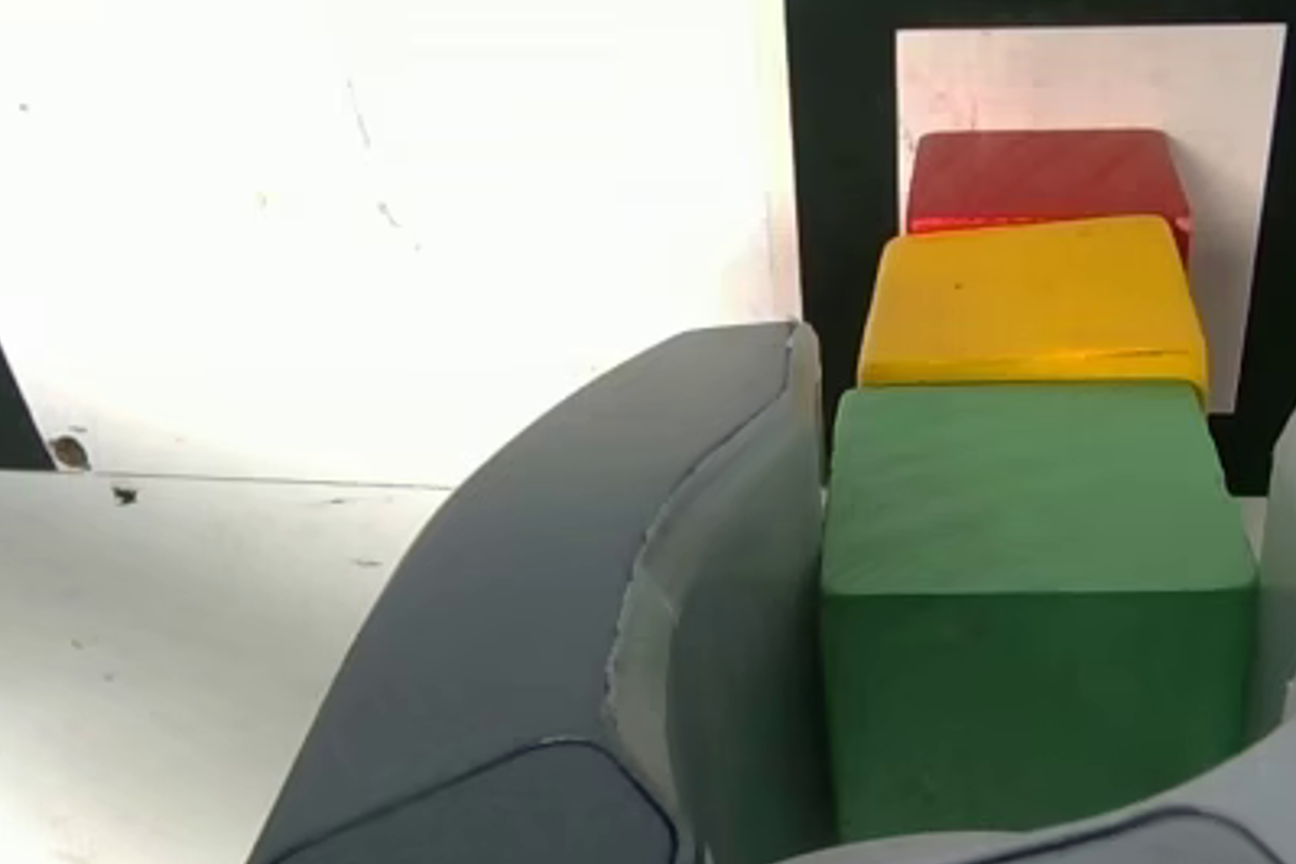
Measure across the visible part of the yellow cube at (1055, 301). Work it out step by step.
Actual span: about 3.9 cm
Opposite edges: (874, 295), (1195, 307)
Apparent span = sqrt((1195 - 874)^2 + (307 - 295)^2) = 321 px
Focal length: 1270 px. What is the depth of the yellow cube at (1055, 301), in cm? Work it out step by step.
Distance from the camera = focal length * actual span / apparent span = 1270 * 3.9 / 321 = 15.4 cm
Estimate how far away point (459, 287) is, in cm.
24.1
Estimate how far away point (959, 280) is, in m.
0.162
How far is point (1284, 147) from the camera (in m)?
0.206
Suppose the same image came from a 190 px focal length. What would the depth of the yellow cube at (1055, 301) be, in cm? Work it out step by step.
Distance from the camera = focal length * actual span / apparent span = 190 * 3.9 / 321 = 2.3 cm
